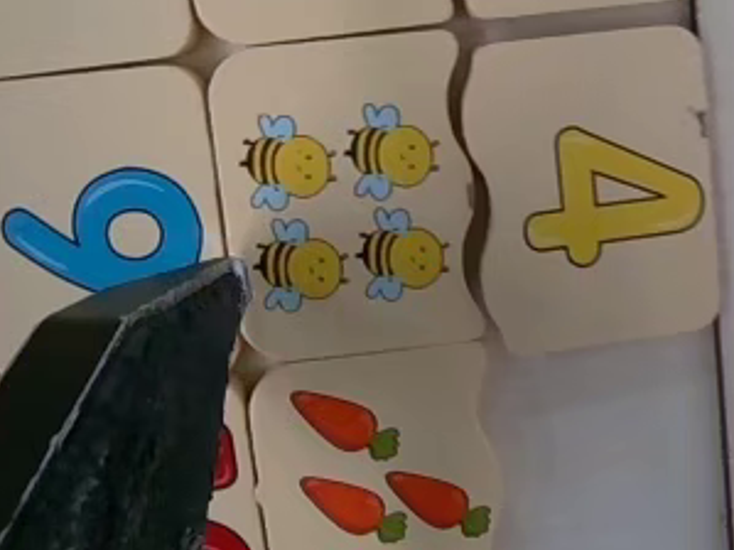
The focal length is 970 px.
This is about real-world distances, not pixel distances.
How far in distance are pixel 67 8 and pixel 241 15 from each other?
0.060ft

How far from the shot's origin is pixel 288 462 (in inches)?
4.57

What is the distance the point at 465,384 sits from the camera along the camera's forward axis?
11.4 cm

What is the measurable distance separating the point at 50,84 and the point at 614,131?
2.45 inches

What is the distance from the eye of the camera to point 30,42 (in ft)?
0.349

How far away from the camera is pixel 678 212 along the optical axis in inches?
4.27

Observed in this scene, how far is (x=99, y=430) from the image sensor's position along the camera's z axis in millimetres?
72

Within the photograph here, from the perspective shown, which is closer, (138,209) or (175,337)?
(175,337)

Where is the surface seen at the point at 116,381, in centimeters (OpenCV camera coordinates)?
(-1.8, 0.8, 7.5)

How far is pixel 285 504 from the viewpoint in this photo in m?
0.117

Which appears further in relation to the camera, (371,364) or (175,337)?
(371,364)

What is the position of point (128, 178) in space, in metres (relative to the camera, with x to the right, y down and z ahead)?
(-0.026, -0.011, 0.109)

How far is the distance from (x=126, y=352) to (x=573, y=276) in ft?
0.179

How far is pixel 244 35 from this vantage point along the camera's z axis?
105 millimetres

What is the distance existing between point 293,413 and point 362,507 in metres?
0.014

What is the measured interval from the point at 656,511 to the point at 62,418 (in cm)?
8.0

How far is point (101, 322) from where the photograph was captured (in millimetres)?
79

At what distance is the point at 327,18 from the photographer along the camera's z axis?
0.343 feet

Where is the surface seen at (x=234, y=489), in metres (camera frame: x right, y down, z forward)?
(-0.015, 0.025, 0.117)

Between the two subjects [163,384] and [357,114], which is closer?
[163,384]
